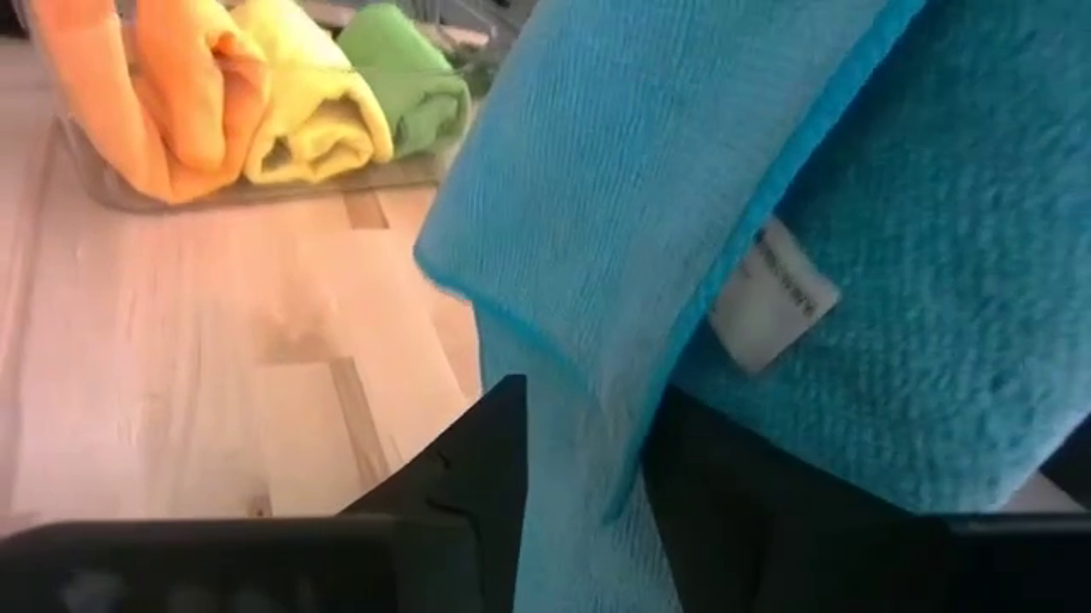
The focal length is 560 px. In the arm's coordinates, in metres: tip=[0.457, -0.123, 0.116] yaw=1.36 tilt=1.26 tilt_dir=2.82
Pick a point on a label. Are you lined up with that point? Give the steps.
Label: at (771, 293)
Going straight down, the gripper lands at: (596, 397)
Error right in the picture ≈ 0.016 m
Error up in the picture ≈ -0.003 m
Picture right, in the arm's axes = (cos(yaw), sin(yaw)) = (cos(1.36), sin(1.36)) = (0.209, 0.978)
Picture up, in the arm's axes = (-sin(yaw), cos(yaw)) = (-0.978, 0.209)
Move = error right · picture right + error up · picture up = 0.016 · (0.209, 0.978) + (-0.003) · (-0.978, 0.209) = (0.006, 0.015) m
Target = tip + move = (0.457, -0.123) + (0.006, 0.015) = (0.463, -0.108) m
Length of the move = √(0.006² + 0.015²) = 0.016 m
Lined up (within 0.02 m)? 0.016 < 0.02, so yes
